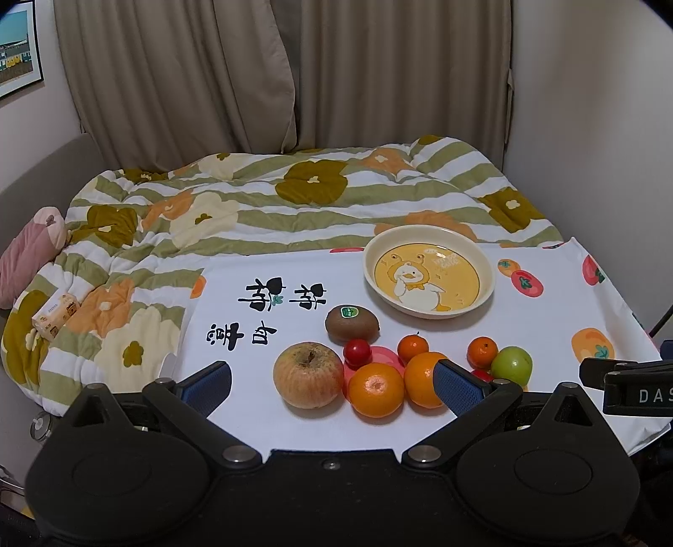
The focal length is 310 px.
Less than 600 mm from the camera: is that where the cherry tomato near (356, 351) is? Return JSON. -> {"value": true}
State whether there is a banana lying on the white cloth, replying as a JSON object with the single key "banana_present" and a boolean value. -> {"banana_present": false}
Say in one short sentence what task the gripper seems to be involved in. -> It seems to be picking up items of fruit laid out on a white cloth, perhaps to put them in the bowl.
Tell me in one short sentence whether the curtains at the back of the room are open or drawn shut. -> The curtains are drawn shut.
